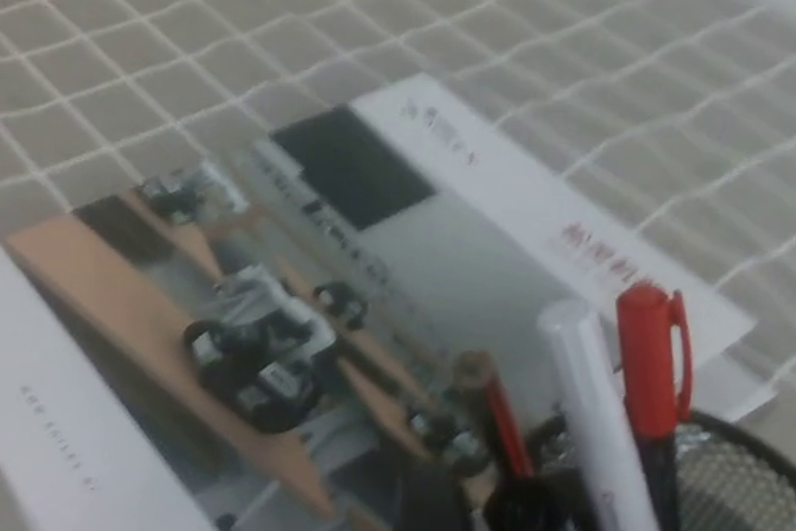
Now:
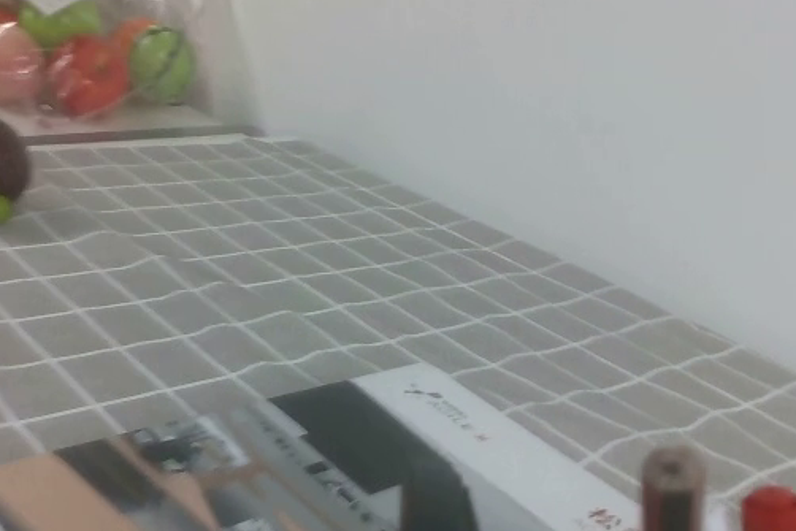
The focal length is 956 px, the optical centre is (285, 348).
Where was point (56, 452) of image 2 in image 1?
[74, 212]
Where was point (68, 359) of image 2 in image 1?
[79, 96]
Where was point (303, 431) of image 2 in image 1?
[300, 168]
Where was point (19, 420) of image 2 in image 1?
[41, 170]
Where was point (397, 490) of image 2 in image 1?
[385, 223]
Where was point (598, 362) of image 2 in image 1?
[609, 43]
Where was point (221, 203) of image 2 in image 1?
out of view
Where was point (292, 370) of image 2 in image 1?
[296, 87]
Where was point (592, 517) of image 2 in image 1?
[565, 234]
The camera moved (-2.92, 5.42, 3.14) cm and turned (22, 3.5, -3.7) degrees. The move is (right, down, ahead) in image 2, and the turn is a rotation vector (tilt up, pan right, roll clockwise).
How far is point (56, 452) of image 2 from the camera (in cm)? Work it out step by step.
Match in image 1: (74, 212)
Lens distortion: small
Corrected for the turn = (74, 212) rotated by (-22, -3.5, 3.7) degrees = (4, 569)
Disparity in y = 569 - 452 = 117 px
Pixels from centre = 569 - 348 = 221 px
Depth = (focal length * move down - pixels from centre * move ahead) / disparity = (956 * 5.42 - 221 * 3.14) / 117 = (5181.52 - 693.94) / 117 = 4487.58 / 117 = 38.4 cm
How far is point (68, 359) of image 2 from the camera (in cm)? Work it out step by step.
Match in image 1: (79, 96)
Lens distortion: small
Corrected for the turn = (79, 96) rotated by (-22, -3.5, 3.7) degrees = (28, 454)
Disparity in y = 454 - 359 = 95 px
Pixels from centre = 454 - 348 = 106 px
Depth = (focal length * move down - pixels from centre * move ahead) / disparity = (956 * 5.42 - 106 * 3.14) / 95 = (5181.52 - 332.84) / 95 = 4848.68 / 95 = 51.0 cm
